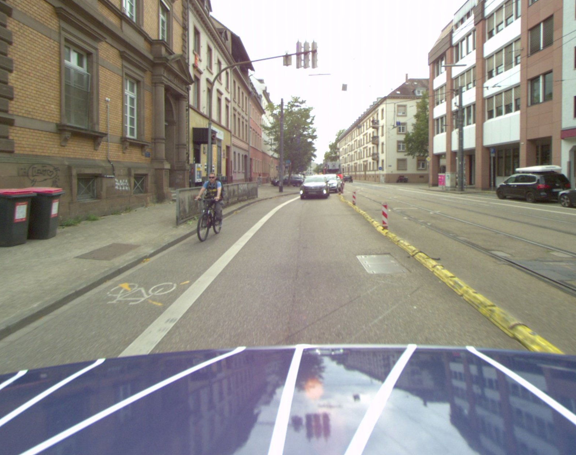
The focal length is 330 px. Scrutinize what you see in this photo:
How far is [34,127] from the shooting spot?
25.6 feet

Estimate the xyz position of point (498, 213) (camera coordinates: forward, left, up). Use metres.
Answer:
(13.33, -8.69, 0.63)

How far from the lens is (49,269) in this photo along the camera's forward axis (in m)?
6.01

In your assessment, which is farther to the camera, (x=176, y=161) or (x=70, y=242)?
(x=176, y=161)

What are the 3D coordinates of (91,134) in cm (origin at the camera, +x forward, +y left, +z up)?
(982, 581, 280)

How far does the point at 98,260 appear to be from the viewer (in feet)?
21.8

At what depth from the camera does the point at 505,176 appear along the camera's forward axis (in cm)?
3035

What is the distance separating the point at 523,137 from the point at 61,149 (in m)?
25.9

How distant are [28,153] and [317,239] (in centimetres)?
714

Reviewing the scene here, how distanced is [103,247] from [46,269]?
1545mm

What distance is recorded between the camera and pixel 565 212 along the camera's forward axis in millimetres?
13907

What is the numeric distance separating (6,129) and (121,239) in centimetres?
327

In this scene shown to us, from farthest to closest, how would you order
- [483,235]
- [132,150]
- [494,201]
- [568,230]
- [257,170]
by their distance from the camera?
[257,170]
[494,201]
[132,150]
[568,230]
[483,235]

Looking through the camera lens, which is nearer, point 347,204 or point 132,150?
point 132,150

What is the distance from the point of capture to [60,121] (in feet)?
28.1

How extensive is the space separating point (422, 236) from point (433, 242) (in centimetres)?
77

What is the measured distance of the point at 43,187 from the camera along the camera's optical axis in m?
8.02

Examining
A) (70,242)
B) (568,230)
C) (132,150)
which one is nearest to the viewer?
(70,242)

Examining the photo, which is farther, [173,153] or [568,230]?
[173,153]

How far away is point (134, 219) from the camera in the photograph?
11.0 metres

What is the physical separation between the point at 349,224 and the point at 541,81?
18.8 metres

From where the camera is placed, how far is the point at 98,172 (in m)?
9.90

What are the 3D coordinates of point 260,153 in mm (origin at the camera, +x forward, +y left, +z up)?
(48059, 3887, 11073)
